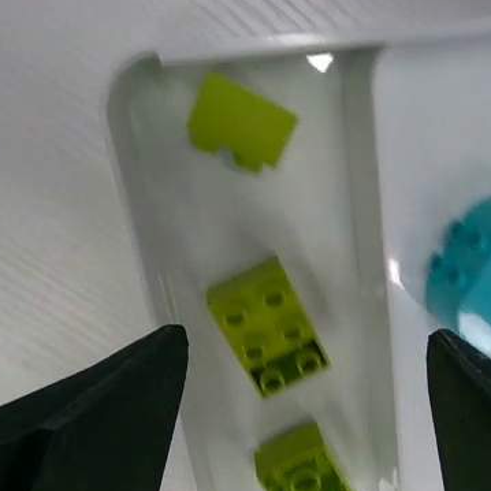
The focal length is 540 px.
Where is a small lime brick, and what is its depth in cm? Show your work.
Position in the image: (235, 119)
Edges: (195, 105), (283, 149)
Span in the image = sqrt((283 - 195)**2 + (149 - 105)**2) = 98 px
Physical span ~ 3.1 cm
Distance from the camera = focal length * physical span / span in the image = 540 * 3.1 / 98 = 17.1 cm
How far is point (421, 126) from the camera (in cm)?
20.3
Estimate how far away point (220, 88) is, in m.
0.166
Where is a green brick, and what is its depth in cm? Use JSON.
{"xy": [302, 480], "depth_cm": 22.4}
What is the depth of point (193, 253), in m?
0.202
